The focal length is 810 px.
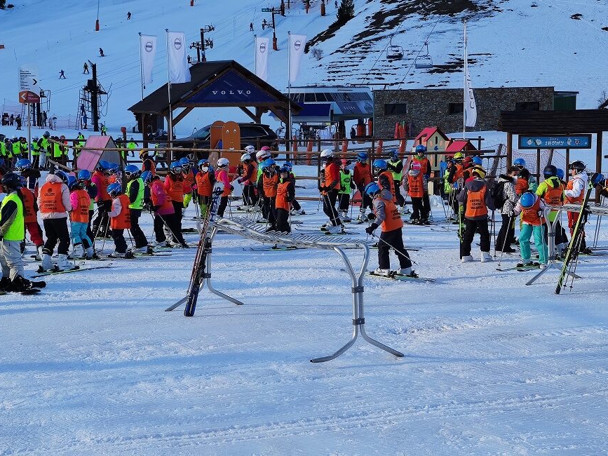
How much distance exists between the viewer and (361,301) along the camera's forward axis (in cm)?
721

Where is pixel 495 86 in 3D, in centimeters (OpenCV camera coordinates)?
(1296, -956, 5496)

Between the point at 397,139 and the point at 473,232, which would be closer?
the point at 473,232

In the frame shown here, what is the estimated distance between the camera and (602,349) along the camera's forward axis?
292 inches

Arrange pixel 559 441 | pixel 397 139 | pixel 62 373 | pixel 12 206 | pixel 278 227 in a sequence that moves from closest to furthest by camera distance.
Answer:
pixel 559 441
pixel 62 373
pixel 12 206
pixel 278 227
pixel 397 139

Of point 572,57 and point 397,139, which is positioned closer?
point 397,139

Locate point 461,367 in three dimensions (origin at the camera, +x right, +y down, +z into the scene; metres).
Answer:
(1.35, 1.20, 6.95)

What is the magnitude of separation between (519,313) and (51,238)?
681 cm

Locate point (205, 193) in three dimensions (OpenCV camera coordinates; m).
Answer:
(-2.02, -0.70, 16.80)

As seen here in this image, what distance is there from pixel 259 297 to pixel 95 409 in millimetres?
4038

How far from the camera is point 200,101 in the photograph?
1128 inches

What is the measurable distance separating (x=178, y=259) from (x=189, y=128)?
46.4 m

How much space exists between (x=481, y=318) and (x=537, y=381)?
7.04 feet

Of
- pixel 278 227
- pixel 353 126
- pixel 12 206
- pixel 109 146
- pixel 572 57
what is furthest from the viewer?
pixel 572 57

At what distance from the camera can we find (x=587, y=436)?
5417 mm

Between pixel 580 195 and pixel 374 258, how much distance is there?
10.8 ft

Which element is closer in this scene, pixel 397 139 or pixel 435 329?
pixel 435 329

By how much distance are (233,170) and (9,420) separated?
1700 cm

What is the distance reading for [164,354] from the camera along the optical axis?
7.46 m

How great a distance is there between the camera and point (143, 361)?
285 inches

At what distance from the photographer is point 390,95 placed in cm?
4533

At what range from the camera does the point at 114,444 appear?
5.40 metres

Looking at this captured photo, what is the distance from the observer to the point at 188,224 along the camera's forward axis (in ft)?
57.6
